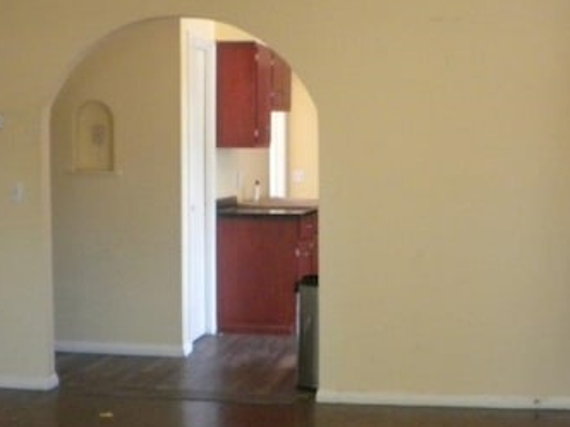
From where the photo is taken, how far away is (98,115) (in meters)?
6.82

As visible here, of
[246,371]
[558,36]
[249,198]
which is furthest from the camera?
[249,198]

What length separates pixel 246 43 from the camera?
298 inches

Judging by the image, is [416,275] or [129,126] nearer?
[416,275]

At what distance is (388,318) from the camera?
5.35 m

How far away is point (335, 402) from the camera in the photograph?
5394mm

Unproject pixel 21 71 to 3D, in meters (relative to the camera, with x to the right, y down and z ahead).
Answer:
(-1.47, -0.79, 5.65)

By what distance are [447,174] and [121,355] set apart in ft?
8.83

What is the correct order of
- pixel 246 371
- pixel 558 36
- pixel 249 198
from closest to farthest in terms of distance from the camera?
pixel 558 36, pixel 246 371, pixel 249 198

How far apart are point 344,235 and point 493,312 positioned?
899mm

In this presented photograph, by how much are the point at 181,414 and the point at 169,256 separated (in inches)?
63.6

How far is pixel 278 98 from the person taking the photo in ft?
27.4

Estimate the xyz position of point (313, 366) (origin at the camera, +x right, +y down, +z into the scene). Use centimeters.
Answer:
(16, 88, 567)

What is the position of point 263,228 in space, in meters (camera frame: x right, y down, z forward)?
(-0.16, 0.12, 7.39)

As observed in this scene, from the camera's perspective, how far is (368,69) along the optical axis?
17.3 feet

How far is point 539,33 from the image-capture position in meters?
5.13

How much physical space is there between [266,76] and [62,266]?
7.30ft

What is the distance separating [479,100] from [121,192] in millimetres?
2660

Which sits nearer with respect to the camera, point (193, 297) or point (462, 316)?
point (462, 316)

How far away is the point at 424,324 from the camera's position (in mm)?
5313

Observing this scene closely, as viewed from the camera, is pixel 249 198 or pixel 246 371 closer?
pixel 246 371

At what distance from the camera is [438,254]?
5.27 m

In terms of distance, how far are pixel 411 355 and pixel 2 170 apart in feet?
8.25
